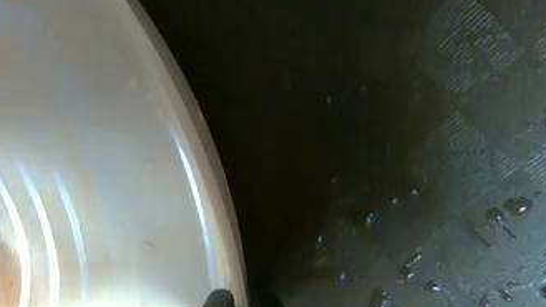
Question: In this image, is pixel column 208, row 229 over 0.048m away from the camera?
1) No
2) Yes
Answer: 2)

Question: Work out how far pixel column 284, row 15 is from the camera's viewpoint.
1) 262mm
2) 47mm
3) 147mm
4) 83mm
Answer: 4)

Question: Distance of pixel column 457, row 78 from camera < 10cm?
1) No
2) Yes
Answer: 2)

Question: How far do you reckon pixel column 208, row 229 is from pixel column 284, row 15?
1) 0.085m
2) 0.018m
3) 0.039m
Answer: 3)

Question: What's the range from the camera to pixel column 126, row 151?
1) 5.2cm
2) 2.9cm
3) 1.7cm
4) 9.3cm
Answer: 4)

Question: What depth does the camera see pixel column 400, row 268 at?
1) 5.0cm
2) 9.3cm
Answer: 2)

